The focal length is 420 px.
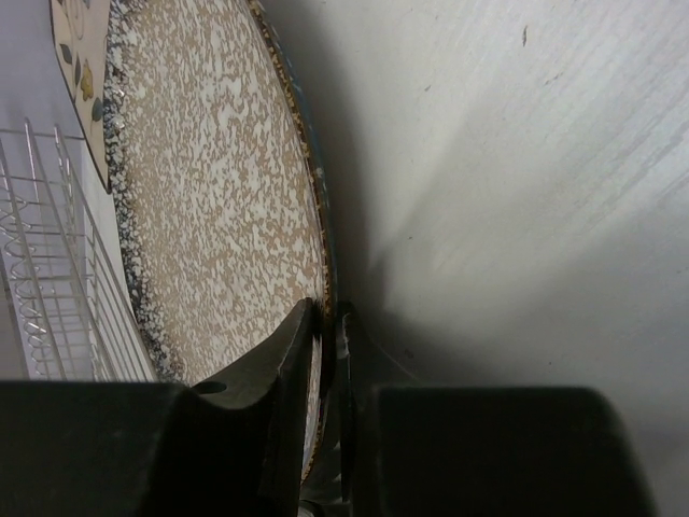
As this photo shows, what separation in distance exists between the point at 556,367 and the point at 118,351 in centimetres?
56.8

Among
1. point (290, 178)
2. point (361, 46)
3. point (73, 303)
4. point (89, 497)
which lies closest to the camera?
point (89, 497)

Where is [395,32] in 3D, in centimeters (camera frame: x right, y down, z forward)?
(1.3, -6.1, 11.0)

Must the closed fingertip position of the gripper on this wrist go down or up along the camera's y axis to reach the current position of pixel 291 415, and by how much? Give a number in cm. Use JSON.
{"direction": "down", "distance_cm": 1.8}

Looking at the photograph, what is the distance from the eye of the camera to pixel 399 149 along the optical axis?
11.6cm

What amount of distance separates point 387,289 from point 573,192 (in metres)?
0.062

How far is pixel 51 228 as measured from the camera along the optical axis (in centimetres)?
59.6

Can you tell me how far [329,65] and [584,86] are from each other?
8.0 cm

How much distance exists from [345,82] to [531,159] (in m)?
0.065

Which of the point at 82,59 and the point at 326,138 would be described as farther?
the point at 82,59

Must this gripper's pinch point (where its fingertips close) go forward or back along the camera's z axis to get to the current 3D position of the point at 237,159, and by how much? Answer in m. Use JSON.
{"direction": "forward", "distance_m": 0.031}

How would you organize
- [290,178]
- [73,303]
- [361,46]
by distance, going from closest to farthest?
[361,46]
[290,178]
[73,303]

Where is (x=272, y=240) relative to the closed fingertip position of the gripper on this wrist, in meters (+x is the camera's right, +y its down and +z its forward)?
(-0.022, -0.026, 0.019)

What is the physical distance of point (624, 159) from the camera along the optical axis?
0.247ft

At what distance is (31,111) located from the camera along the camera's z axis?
0.472m

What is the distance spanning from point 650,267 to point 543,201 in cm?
2.3

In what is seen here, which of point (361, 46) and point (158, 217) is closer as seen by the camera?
point (361, 46)

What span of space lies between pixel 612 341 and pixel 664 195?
0.029 meters

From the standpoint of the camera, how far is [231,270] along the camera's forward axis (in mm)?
206

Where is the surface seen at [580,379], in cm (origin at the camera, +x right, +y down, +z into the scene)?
(5.0, 2.4, 8.9)

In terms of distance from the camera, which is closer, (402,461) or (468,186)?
(402,461)

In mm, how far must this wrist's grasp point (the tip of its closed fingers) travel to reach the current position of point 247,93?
90

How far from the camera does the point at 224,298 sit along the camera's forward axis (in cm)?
21.9

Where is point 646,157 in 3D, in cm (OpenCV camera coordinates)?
(5.3, -1.9, 7.3)

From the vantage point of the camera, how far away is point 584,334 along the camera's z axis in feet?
0.284

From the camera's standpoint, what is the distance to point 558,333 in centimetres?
9.1

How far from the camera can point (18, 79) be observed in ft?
1.452
